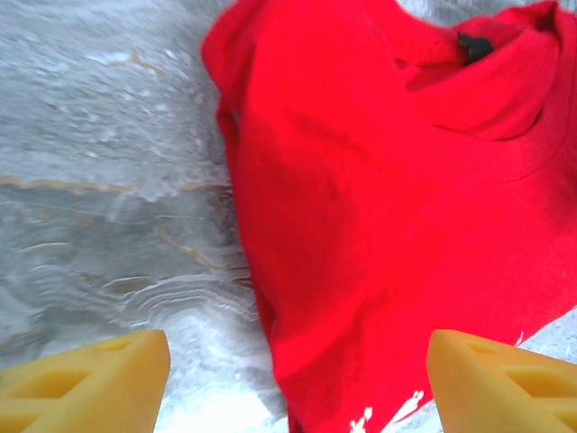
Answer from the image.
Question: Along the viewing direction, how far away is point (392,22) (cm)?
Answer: about 15.4 cm

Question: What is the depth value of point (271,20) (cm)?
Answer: about 11.7 cm

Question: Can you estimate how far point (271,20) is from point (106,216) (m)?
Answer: about 0.090 m

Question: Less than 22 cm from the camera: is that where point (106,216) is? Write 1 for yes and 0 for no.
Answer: 1

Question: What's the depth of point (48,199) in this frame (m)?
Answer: about 0.120 m

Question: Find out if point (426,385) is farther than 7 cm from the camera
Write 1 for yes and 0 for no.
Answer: 1

